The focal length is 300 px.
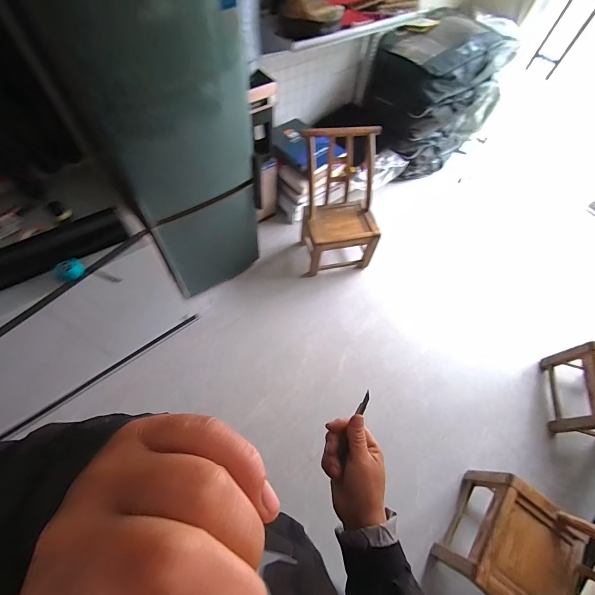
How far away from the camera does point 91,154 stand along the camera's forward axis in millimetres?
1177

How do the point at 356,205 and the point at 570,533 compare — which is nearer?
the point at 570,533

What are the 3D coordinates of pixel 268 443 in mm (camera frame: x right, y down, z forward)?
(-144, 726, 1494)

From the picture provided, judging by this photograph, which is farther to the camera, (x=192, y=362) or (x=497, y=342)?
(x=497, y=342)

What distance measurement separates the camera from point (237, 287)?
182.4 centimetres

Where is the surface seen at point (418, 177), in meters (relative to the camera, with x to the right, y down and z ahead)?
(0.957, -0.950, 2.381)

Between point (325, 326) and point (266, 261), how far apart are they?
0.563m

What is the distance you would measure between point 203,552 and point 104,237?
3.773ft

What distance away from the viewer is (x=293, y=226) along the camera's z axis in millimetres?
2135

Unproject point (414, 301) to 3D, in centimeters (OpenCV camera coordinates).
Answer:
(72.3, 2.3, 184.9)

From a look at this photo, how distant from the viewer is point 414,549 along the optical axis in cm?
128.7

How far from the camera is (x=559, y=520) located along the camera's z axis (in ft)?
3.608

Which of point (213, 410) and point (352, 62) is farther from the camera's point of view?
point (352, 62)

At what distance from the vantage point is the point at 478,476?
128.7 cm

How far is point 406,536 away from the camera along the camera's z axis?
4.372ft

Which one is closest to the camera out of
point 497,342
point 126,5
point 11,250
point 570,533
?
point 11,250

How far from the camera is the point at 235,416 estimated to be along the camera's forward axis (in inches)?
60.26

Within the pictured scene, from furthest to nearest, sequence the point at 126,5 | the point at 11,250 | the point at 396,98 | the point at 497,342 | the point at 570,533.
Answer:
the point at 396,98
the point at 497,342
the point at 126,5
the point at 570,533
the point at 11,250

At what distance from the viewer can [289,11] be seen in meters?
1.271

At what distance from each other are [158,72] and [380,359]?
1913mm

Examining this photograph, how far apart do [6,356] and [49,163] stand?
2.568 feet

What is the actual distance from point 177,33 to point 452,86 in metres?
1.555

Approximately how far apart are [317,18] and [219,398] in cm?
172.9
